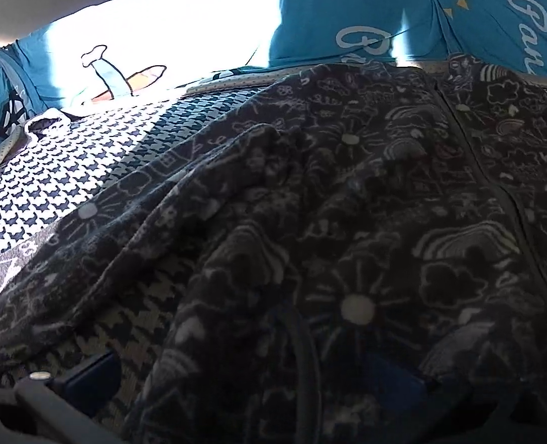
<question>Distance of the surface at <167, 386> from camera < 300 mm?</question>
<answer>yes</answer>
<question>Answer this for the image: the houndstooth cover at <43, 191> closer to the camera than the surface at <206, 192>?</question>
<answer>no</answer>
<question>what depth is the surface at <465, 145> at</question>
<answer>It's roughly 28.8 cm from the lens.</answer>
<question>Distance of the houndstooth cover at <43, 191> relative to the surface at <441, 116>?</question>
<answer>It's about 39.2 cm.</answer>
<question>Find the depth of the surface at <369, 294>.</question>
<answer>Estimated at 17.1 cm.</answer>
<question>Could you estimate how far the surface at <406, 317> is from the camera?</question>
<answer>Maybe 16.2 cm.</answer>
